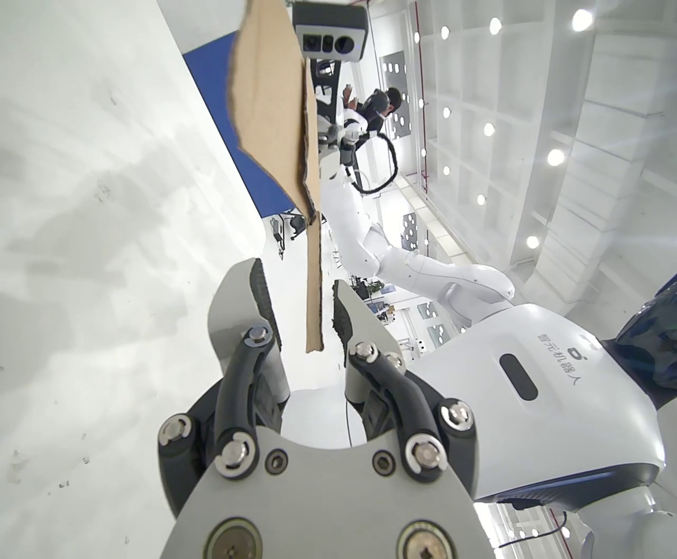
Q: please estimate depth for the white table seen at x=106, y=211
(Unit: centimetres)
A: 25 centimeters
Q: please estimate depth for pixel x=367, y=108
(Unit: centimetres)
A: 210 centimeters
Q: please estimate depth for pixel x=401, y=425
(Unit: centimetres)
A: 7 centimeters
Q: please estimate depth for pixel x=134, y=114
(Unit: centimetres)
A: 32 centimeters
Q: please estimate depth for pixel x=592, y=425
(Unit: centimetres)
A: 27 centimeters
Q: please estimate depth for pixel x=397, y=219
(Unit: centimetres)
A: 674 centimeters
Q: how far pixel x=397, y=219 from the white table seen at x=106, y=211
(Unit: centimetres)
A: 701 centimeters
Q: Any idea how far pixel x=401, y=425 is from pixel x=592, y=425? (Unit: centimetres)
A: 38 centimeters
